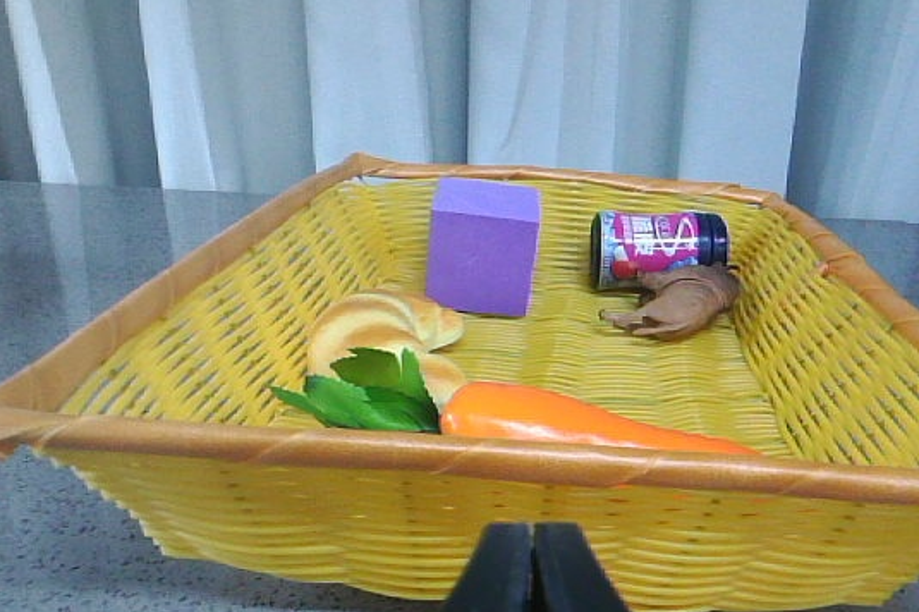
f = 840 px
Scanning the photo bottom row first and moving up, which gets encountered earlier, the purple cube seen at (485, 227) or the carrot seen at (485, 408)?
The carrot.
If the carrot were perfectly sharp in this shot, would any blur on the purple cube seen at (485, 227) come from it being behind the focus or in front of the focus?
Behind the focus.
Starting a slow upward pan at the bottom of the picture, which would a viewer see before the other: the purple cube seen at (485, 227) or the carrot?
The carrot.
